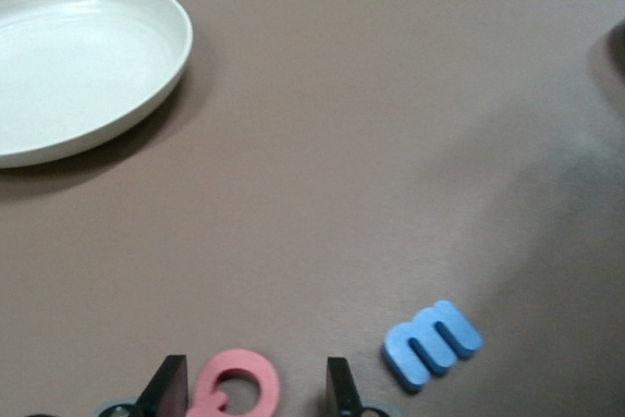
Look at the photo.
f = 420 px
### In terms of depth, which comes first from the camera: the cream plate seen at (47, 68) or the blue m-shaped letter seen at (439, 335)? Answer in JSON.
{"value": "blue m-shaped letter"}

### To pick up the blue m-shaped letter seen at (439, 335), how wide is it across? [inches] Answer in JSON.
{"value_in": 0.9}

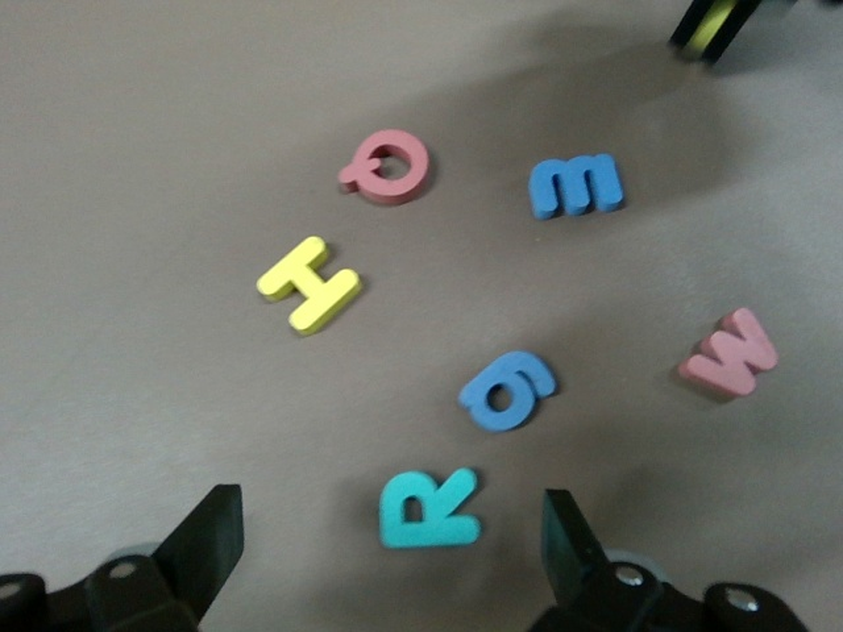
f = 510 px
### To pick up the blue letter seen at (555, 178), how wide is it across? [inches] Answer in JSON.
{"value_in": 1.0}

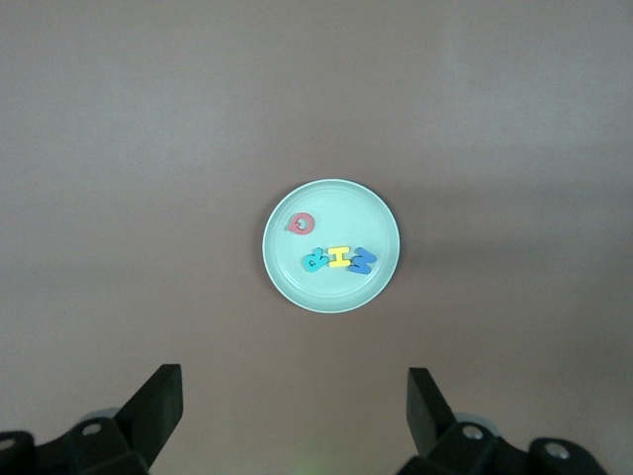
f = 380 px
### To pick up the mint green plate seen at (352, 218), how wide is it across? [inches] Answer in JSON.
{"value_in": 7.8}

